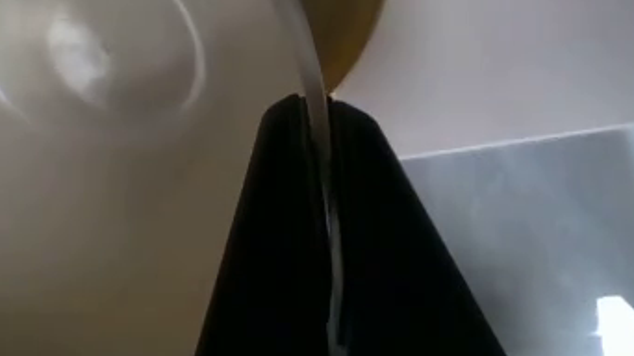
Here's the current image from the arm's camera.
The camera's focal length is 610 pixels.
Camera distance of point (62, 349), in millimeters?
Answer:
165 millimeters
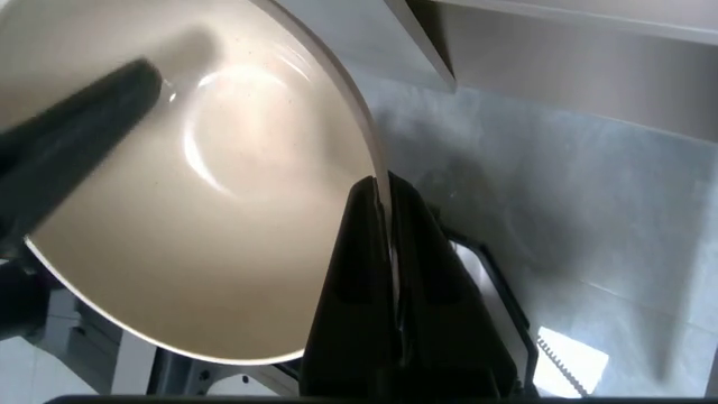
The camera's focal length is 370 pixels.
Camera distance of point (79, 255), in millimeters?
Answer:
159 millimeters
